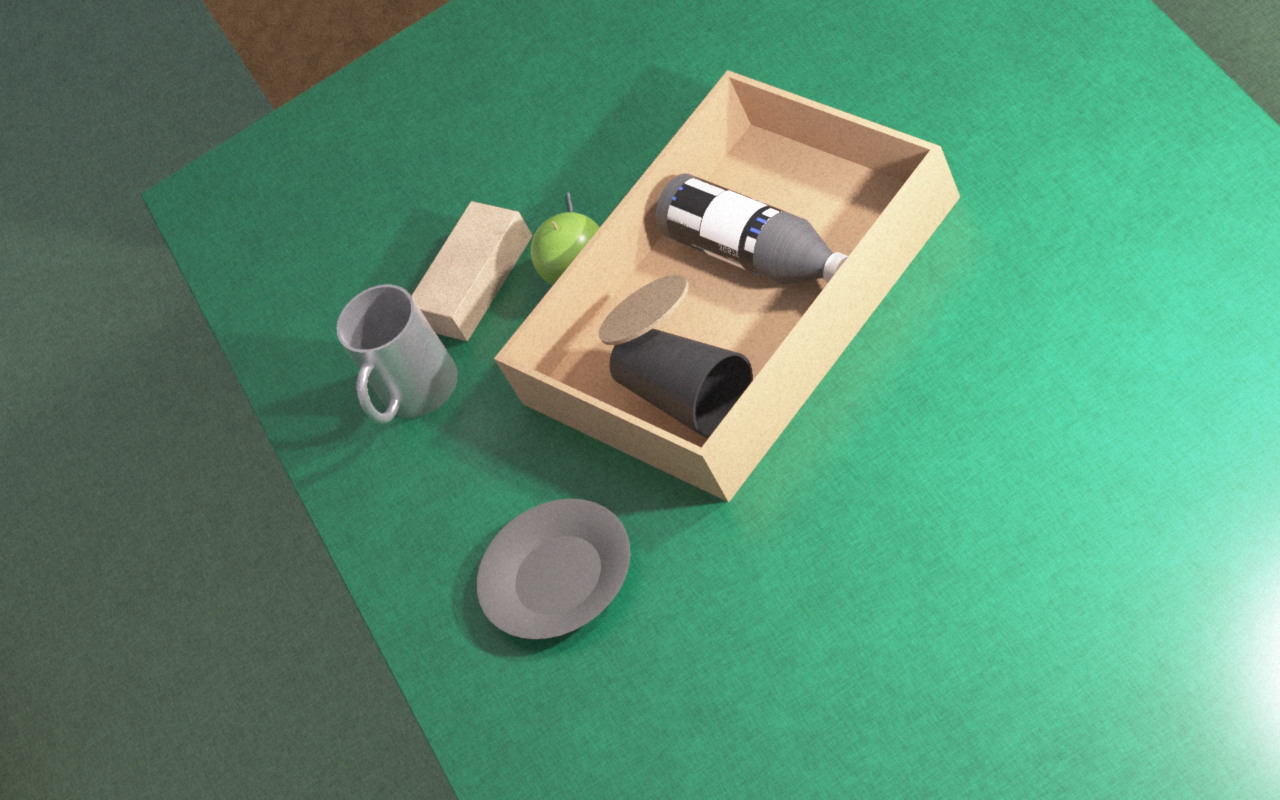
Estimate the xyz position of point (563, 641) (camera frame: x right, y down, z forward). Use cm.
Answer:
(-6.8, 21.6, 247.8)

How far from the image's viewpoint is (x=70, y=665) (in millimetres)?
3866

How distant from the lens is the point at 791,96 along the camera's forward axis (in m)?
2.668

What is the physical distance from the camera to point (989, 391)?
248.0cm

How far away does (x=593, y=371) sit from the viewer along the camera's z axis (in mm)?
2647

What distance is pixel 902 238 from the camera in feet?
8.441

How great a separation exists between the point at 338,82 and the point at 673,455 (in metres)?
0.742

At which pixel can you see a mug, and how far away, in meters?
[395,354], 2.620 meters

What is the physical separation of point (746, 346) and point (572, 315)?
0.176 meters

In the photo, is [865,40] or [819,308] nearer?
[819,308]

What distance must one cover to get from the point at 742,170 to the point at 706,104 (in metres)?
0.079

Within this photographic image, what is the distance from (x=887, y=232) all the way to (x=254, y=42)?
55.58 inches

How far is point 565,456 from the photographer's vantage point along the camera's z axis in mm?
2601

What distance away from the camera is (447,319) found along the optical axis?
2707mm

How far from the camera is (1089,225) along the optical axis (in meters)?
2.552

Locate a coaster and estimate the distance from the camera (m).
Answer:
[643,309], 2.573 m

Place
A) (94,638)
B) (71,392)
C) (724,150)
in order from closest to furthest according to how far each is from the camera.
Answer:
1. (724,150)
2. (94,638)
3. (71,392)

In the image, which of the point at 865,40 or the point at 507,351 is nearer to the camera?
the point at 507,351

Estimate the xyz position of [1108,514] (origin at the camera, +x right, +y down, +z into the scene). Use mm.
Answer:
(400, 98, 2363)
